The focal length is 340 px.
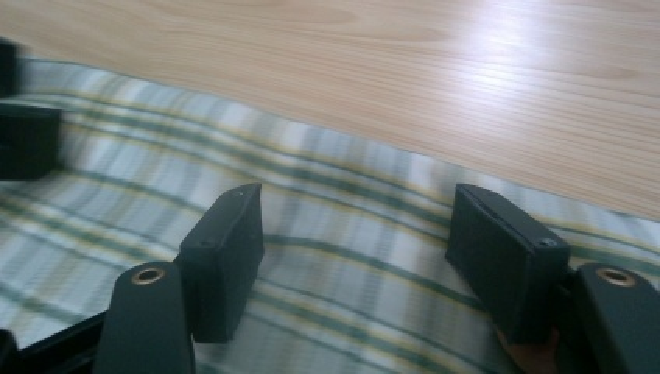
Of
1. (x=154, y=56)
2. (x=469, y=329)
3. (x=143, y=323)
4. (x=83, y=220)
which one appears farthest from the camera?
(x=154, y=56)

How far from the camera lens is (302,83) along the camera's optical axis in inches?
6.05

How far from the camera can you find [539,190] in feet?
0.367

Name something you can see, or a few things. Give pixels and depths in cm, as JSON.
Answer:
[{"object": "cloth", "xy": [343, 257], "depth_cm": 10.6}]

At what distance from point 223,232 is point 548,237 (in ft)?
0.214

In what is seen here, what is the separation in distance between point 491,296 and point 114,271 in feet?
0.352

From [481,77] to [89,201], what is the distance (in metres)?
0.168

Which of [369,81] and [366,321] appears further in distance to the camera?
[369,81]

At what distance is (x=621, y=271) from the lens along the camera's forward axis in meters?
0.064

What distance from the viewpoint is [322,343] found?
0.093 m

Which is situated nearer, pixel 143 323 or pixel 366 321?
pixel 143 323

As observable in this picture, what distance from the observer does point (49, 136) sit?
0.113 metres

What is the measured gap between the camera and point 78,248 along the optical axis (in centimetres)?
10.9

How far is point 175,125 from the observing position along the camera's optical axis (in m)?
0.135

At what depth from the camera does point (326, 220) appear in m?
0.112

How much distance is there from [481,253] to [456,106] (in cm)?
8.6

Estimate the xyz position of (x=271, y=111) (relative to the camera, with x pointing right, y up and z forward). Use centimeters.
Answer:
(-2.5, 3.2, 14.4)

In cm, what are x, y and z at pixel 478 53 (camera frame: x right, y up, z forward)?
(7.2, 6.4, 16.3)
